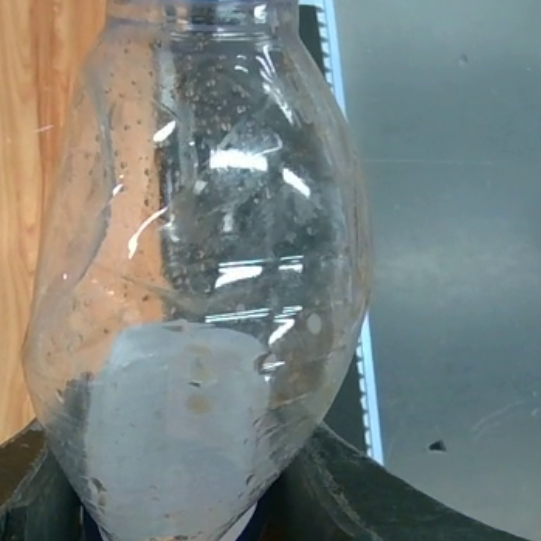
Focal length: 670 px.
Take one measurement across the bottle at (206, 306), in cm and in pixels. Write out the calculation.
Real span ≈ 4.5 cm
Edges: (36, 279), (356, 331)
Span in pixels = √((356 - 36)² + (331 - 279)²) = 324 px
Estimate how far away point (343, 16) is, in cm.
46.0
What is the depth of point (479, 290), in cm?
46.1
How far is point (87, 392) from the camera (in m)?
0.083
